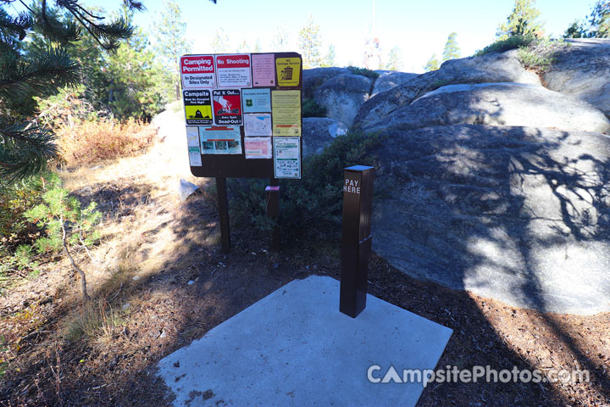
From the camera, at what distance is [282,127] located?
3.70 m

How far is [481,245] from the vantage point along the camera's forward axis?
3891 mm

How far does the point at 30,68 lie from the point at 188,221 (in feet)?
12.1

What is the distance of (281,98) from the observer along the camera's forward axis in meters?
3.60

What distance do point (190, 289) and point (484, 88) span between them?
6699 millimetres

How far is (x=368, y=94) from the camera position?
40.3 ft

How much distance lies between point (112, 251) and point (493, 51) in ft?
32.7

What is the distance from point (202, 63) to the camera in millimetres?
3596

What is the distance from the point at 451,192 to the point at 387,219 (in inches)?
38.6

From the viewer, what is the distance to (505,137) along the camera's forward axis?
4723 mm

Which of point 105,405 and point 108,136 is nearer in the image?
point 105,405

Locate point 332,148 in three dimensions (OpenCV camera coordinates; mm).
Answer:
(480, -953, 5152)

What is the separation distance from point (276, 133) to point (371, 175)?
149 centimetres

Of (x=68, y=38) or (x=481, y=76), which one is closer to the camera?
(x=68, y=38)

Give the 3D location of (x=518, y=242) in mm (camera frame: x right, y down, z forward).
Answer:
(2749, 506, 3799)

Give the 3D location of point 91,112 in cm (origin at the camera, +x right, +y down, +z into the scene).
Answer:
(-793, -339, 1100)

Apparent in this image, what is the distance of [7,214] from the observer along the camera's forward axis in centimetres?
416

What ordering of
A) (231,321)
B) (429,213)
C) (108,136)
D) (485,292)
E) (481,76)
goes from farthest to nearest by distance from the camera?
(108,136)
(481,76)
(429,213)
(485,292)
(231,321)

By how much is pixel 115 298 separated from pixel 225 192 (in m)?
1.80

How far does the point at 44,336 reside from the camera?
115 inches

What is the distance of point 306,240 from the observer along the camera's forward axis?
4500mm

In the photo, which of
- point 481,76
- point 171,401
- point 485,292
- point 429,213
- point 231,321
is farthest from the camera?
point 481,76

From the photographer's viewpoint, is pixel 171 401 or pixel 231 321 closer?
pixel 171 401
